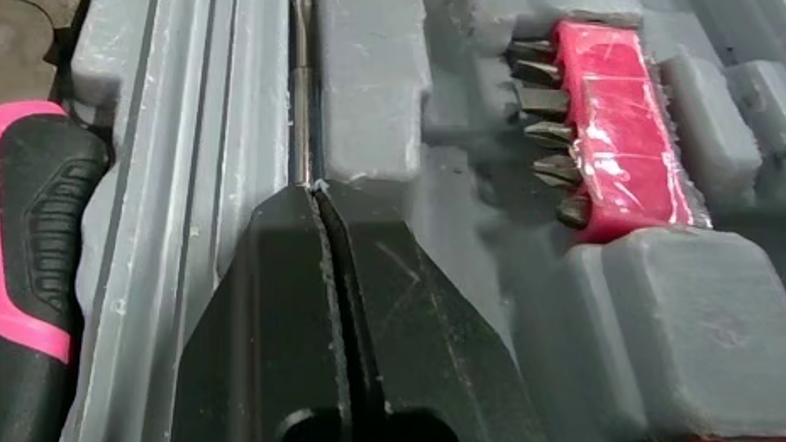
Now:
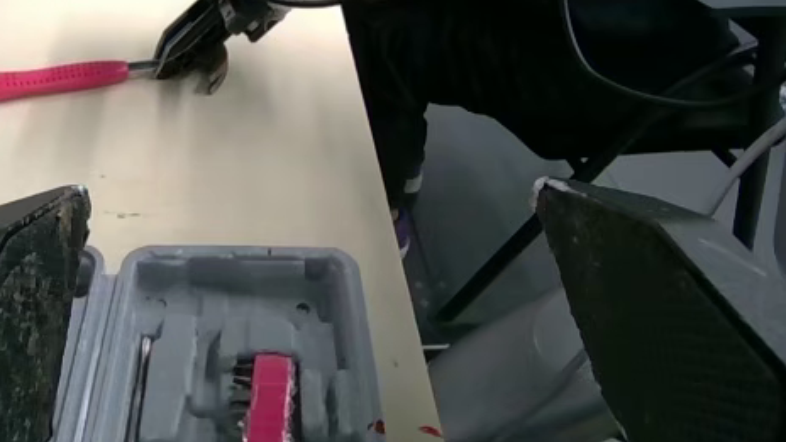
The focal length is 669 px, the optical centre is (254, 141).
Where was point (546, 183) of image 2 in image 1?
on the gripper
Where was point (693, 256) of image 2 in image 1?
on the gripper
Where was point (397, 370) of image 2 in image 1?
out of view
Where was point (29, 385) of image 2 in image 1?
on the gripper
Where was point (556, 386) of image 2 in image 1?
out of view
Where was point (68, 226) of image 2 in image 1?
on the gripper
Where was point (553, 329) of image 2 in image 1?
out of view
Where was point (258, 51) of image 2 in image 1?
out of view
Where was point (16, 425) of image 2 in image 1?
on the gripper
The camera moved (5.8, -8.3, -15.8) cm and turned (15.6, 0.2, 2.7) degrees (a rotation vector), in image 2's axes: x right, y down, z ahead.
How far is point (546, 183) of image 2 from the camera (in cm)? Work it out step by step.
In image 1: it moves with the camera, so can't triangulate
Depth by eye ≈ 10.2 cm
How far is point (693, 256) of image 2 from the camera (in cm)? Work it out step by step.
In image 1: it moves with the camera, so can't triangulate
Depth by eye ≈ 7.0 cm
